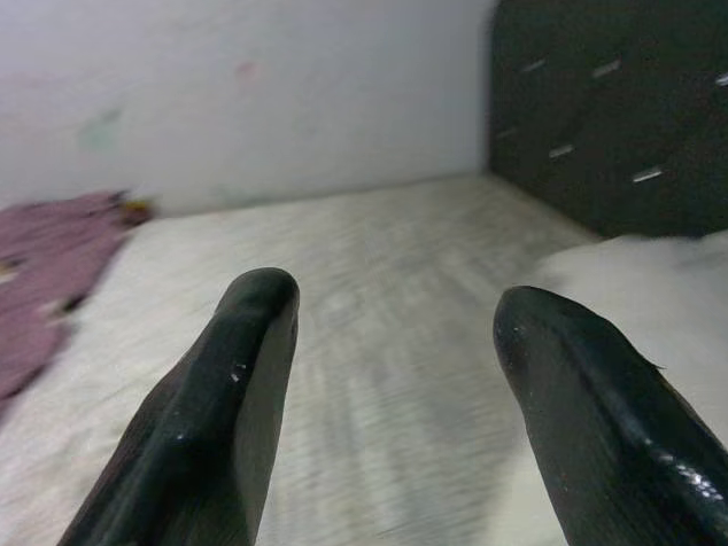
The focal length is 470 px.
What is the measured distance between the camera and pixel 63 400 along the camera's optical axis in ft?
2.345

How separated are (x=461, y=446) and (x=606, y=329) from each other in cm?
54.6

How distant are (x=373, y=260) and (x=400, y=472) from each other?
0.565m

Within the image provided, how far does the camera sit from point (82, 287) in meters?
1.023

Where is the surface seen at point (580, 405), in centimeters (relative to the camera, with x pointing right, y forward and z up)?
(3.2, 6.9, -2.0)

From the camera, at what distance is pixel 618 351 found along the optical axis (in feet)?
0.230

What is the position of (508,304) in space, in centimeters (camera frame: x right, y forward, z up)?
(3.2, 10.3, -0.7)

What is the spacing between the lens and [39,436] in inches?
25.74

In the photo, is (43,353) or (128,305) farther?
(128,305)

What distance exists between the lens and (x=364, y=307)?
875 millimetres

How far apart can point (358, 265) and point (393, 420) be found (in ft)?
1.519

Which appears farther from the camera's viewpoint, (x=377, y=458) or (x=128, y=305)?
(x=128, y=305)

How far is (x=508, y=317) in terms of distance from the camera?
10.2 cm

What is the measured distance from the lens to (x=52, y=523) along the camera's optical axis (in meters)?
0.530

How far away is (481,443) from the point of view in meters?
0.576

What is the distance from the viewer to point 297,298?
108 mm

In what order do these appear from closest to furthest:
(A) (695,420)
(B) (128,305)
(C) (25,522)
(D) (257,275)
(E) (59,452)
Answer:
(A) (695,420) → (D) (257,275) → (C) (25,522) → (E) (59,452) → (B) (128,305)

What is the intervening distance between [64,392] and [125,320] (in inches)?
7.87

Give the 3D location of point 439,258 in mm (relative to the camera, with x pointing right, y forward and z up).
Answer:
(164, 1028, 31)

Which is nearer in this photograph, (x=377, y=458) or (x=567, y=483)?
(x=567, y=483)

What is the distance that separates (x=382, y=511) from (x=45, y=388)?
587mm

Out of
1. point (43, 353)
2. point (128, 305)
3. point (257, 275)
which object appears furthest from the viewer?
point (128, 305)

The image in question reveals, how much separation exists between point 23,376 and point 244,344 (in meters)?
0.891
